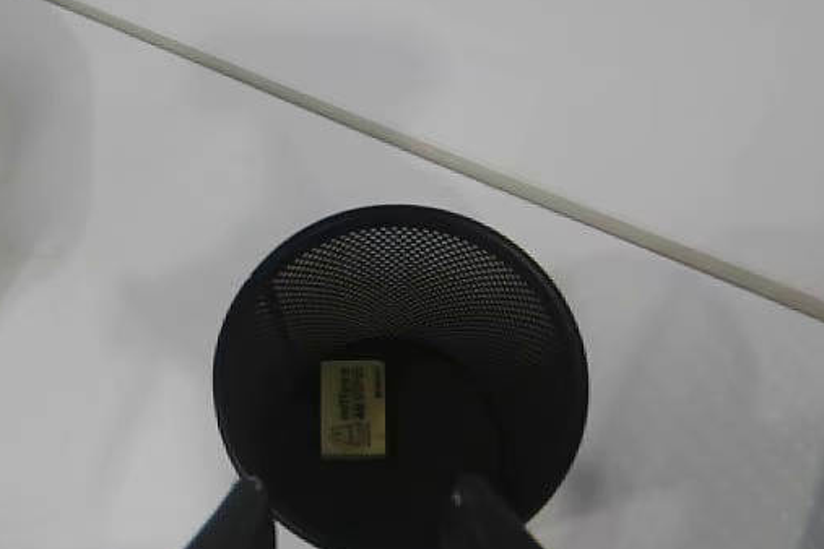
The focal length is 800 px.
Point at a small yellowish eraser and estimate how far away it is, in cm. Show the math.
Location: (355, 408)
Edge pixels: (352, 361), (352, 458)
Size in pixels = 458 - 361 = 97 px
Physical size ~ 3.3 cm
Depth = focal length * physical size / size in pixels = 800 * 3.3 / 97 = 27.2 cm
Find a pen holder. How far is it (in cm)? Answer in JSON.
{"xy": [449, 439], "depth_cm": 26.9}
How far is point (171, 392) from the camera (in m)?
0.281
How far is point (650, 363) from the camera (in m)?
0.280
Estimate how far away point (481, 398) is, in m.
0.273
